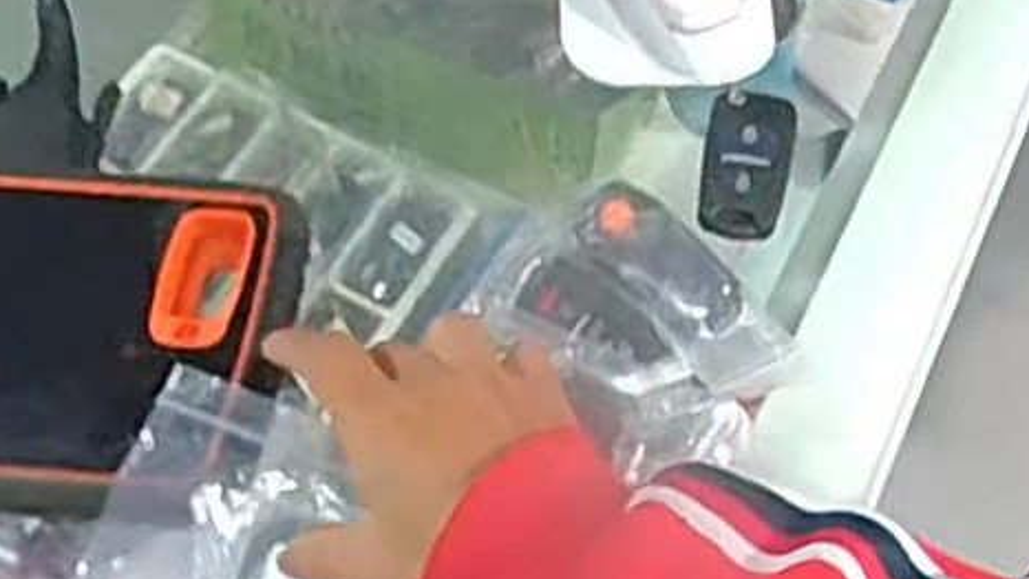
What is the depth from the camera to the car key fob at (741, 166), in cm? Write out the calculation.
Opposite edges: (758, 92), (733, 242)
True span across the view ≈ 5.9 cm
Apparent span = √((758 - 733)² + (242 - 92)²) = 152 px
Focal length ≈ 1330 px
Distance = focal length · true span / apparent span = 1330 · 5.9 / 152 = 51.6 cm
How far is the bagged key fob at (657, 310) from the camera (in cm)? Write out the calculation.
Opposite edges: (528, 221), (737, 449)
True span across the view ≈ 11.2 cm
Apparent span = √((737 - 528)² + (449 - 221)²) = 309 px
Distance = focal length · true span / apparent span = 1330 · 11.2 / 309 = 48.2 cm
